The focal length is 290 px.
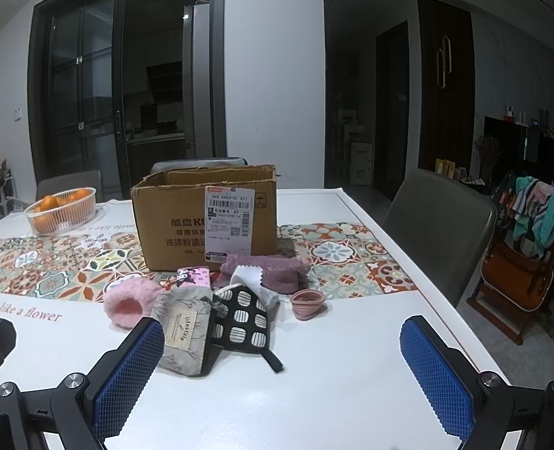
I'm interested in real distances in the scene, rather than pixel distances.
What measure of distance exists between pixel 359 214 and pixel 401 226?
113 millimetres

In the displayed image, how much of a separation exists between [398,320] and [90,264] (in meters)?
0.561

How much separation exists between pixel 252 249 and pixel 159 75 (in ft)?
12.337

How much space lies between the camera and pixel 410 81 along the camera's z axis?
95.06 inches

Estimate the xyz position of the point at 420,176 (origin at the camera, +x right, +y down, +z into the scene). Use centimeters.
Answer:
(35.3, -12.1, 63.8)

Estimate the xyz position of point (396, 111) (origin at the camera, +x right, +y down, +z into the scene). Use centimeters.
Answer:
(134.8, -130.1, 288.0)

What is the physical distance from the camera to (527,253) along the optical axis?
1.052 m

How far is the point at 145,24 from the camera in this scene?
2672mm

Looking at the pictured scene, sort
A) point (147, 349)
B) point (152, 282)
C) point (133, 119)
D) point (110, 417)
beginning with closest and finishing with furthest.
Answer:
point (110, 417), point (147, 349), point (152, 282), point (133, 119)

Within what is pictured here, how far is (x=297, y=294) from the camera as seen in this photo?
38.2 cm

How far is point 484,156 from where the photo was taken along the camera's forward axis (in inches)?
86.81

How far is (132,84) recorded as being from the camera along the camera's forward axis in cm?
323.0

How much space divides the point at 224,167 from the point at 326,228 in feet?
0.842

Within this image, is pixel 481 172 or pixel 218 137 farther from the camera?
pixel 481 172

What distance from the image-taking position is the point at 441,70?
6.780ft

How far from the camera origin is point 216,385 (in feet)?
0.850

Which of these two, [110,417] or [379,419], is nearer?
[110,417]

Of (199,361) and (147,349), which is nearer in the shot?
(147,349)

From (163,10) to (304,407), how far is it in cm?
371.8

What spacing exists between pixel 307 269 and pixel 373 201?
116.81 inches

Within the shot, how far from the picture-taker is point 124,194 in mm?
1818

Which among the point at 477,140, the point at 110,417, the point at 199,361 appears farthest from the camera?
the point at 477,140

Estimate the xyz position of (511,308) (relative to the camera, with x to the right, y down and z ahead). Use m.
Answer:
(1.283, 0.445, 1.131)
